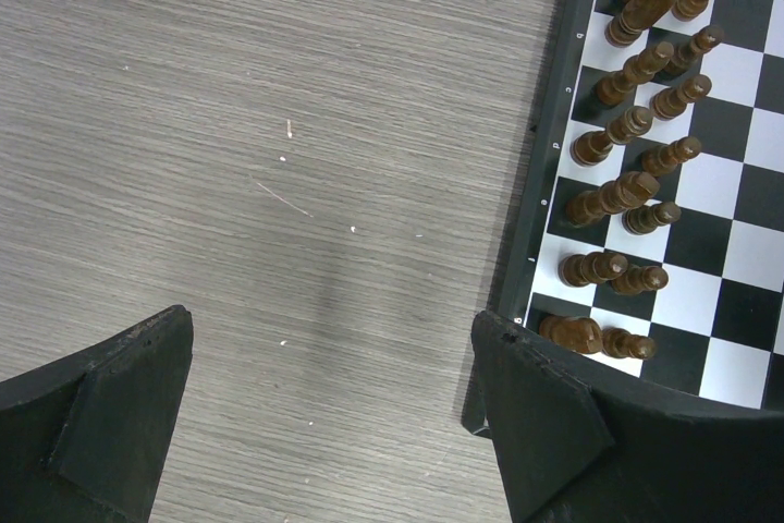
how far ahead along the gripper direction is the board seen at (737, 143)
0.126 m.

Tell me the sideways distance I'd have to cover to line up with the board seen at (737, 143).
0.215 m to the right.

